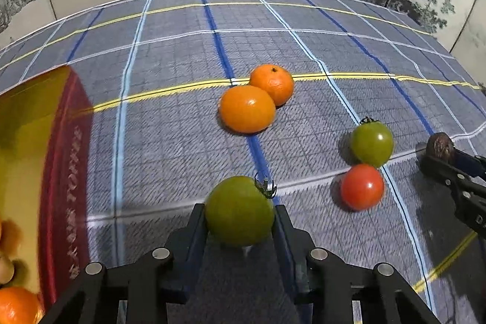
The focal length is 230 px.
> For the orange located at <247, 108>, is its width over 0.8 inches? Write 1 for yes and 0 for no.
1
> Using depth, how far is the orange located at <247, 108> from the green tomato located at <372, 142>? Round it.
4 inches
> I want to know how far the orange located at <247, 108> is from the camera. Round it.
6 inches
